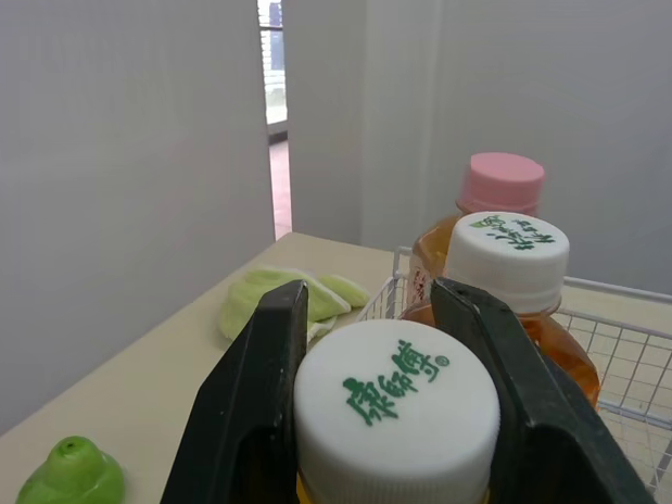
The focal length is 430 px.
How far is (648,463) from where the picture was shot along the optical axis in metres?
0.348

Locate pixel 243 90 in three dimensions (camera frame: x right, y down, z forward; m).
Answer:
(-0.176, -0.308, 0.810)

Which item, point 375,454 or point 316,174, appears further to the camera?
point 316,174

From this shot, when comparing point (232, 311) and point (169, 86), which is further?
point (169, 86)

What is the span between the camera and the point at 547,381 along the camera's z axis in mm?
62

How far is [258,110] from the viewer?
0.856m

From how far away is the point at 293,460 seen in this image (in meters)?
0.062

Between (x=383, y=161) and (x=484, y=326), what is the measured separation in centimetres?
89.6

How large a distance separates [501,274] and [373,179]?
0.822 meters

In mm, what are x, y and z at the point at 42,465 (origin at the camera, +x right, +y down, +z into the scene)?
(-224, 163, 321)

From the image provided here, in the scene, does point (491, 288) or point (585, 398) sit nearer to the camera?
point (585, 398)

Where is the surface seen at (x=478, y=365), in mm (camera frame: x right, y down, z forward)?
(23, 18, 68)

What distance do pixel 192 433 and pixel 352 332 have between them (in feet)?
0.098

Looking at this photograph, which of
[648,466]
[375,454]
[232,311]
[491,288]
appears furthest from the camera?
[232,311]

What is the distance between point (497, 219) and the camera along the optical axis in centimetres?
14.2

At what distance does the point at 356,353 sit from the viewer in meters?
0.070

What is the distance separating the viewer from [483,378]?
0.066 m

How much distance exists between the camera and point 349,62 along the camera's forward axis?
0.806 meters

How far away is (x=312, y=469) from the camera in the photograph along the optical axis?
6.1 centimetres

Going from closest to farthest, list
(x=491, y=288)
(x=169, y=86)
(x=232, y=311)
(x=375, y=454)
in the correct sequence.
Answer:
(x=375, y=454) → (x=491, y=288) → (x=232, y=311) → (x=169, y=86)

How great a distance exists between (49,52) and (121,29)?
0.109 metres

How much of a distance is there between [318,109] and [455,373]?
0.863m
